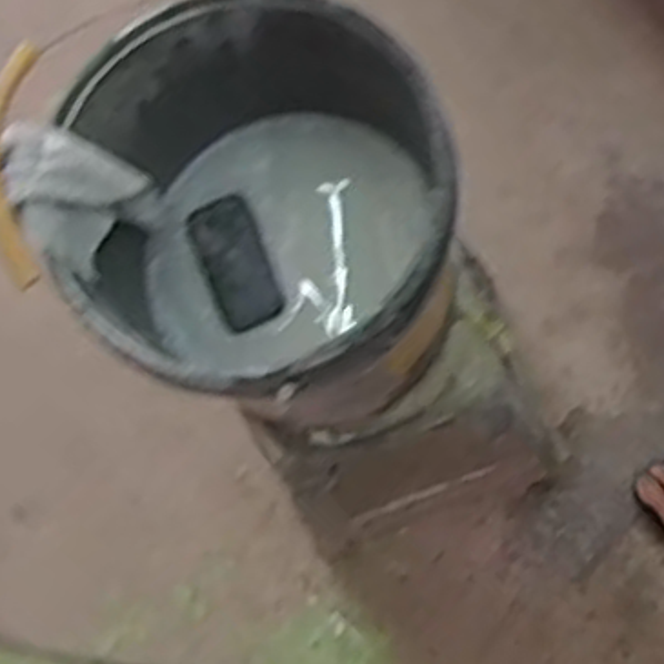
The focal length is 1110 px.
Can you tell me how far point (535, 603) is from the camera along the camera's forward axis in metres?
1.418

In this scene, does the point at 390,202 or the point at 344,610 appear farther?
the point at 344,610

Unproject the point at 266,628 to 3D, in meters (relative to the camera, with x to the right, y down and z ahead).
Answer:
(-0.081, 0.385, 1.475)

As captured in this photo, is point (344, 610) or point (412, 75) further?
point (344, 610)

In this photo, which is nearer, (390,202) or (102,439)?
(390,202)

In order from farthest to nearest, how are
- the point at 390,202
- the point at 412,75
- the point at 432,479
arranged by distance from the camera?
the point at 432,479
the point at 390,202
the point at 412,75

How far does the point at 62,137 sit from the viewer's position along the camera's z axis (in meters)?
0.829

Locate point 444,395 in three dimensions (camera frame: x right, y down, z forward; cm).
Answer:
(11.0, 6.1, 106.4)

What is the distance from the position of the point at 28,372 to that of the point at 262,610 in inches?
19.00

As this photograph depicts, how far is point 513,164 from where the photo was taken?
157.6 cm

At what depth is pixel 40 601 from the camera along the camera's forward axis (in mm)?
1530

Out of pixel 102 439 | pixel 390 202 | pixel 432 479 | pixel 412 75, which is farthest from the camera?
pixel 102 439

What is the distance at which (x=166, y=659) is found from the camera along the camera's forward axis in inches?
59.13

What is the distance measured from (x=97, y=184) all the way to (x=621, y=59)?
995 mm

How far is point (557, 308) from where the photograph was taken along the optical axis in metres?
1.536

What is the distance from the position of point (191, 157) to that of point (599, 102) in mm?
822

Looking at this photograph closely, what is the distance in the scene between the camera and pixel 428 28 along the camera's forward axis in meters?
1.760

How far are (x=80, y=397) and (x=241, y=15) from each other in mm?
867

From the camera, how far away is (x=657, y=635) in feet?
4.562

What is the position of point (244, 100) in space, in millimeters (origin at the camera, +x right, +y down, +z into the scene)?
(-74, -204, 997)

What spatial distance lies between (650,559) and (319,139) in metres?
0.739

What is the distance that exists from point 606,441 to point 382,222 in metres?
0.647

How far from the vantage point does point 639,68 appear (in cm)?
158.5
